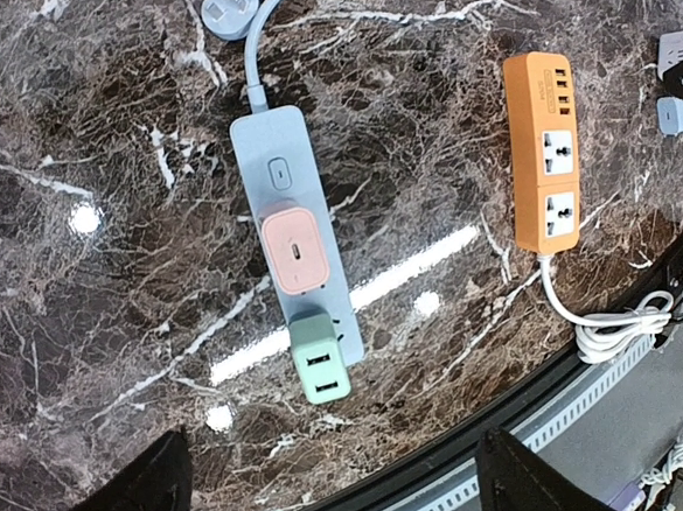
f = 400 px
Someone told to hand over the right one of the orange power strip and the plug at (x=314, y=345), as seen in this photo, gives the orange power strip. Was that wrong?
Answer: no
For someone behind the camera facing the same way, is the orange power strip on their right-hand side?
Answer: yes
